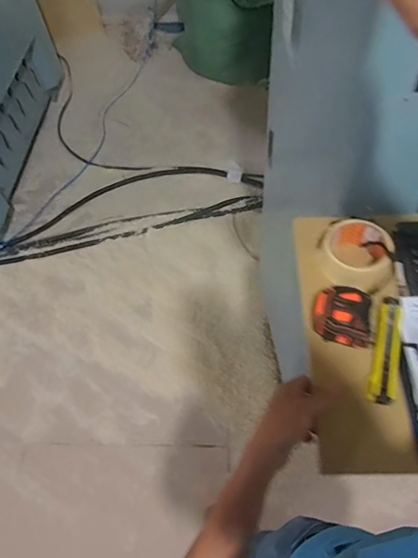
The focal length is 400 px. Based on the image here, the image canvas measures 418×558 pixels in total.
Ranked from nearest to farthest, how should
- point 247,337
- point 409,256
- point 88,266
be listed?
point 409,256 < point 247,337 < point 88,266

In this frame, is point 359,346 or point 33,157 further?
point 33,157

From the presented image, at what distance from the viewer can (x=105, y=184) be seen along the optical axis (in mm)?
2243

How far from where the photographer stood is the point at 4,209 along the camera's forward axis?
2036mm

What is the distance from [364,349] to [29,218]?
2057mm

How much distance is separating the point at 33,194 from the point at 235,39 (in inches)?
60.43

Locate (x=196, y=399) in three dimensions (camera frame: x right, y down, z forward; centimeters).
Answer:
(-5.0, 49.2, 159.2)

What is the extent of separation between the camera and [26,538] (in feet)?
4.749

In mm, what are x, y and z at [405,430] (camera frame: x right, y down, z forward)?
(240, 184, 466)

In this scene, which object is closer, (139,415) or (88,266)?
(139,415)

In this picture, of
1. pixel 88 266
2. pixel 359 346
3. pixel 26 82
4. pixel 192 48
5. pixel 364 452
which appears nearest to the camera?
pixel 364 452

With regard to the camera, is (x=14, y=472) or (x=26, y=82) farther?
(x=26, y=82)

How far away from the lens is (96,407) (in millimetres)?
1599

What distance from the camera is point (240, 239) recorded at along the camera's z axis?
198.8 centimetres

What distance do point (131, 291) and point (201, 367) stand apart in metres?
0.501

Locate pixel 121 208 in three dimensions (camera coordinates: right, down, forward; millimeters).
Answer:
(-458, -364, 2140)

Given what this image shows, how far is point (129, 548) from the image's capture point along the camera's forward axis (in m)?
1.397

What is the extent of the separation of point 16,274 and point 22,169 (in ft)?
2.351

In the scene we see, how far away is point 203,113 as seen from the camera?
255.0 centimetres

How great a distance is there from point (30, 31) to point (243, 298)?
1960 mm

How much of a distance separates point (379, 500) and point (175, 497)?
0.742 m

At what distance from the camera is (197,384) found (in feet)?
5.330

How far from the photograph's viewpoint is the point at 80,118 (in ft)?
8.551
